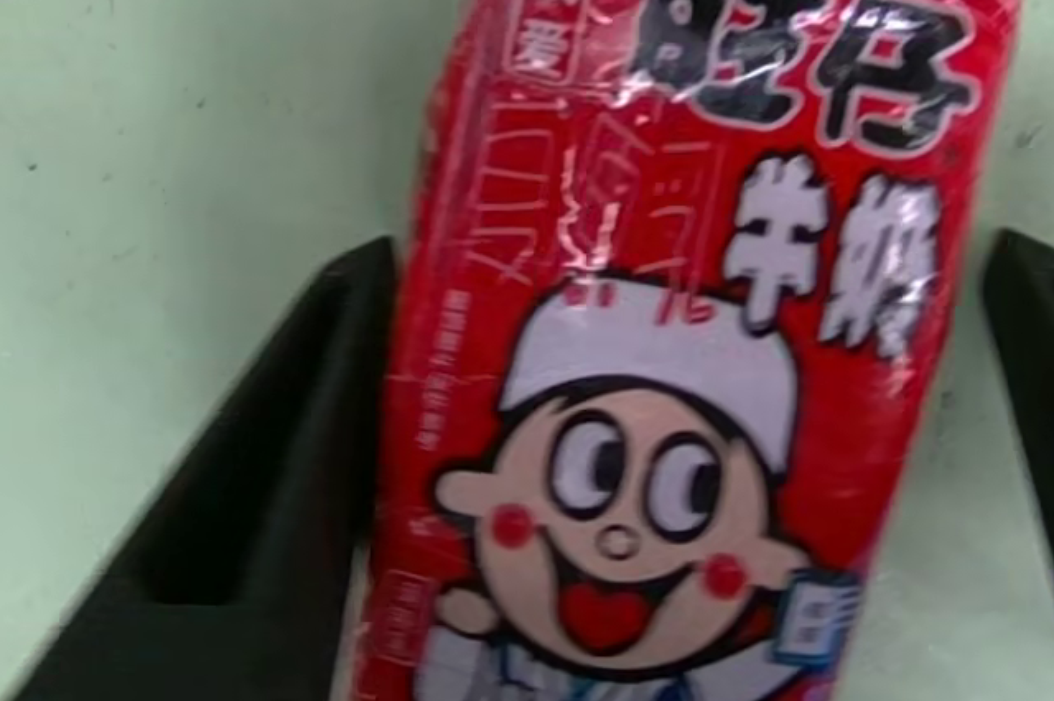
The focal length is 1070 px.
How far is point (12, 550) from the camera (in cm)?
13.6
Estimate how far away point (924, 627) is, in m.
0.126
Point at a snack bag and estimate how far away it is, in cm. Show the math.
Position in the image: (713, 99)
Edges: (409, 261), (930, 378)
Size in the image = sqrt((930 - 409)^2 + (378 - 261)^2) = 534 px
Physical size ≈ 4.5 cm
Depth = focal length * physical size / size in the image = 1070 * 4.5 / 534 = 9.0 cm
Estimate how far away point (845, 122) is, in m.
0.086
